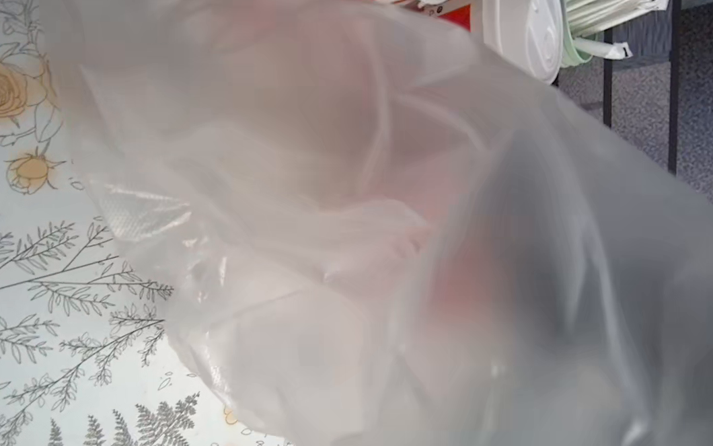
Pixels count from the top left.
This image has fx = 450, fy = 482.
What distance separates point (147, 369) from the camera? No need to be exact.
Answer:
Around 291 millimeters
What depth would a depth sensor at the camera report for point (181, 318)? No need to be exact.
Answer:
Around 293 millimeters
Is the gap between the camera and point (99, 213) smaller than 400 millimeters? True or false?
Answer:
True
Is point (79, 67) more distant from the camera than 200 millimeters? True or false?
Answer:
True
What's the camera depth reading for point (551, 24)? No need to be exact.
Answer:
Around 297 millimeters
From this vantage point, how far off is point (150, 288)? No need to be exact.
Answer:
Around 292 millimeters
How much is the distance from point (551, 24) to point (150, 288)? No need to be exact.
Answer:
Around 303 millimeters
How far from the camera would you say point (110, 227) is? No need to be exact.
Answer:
Around 274 millimeters
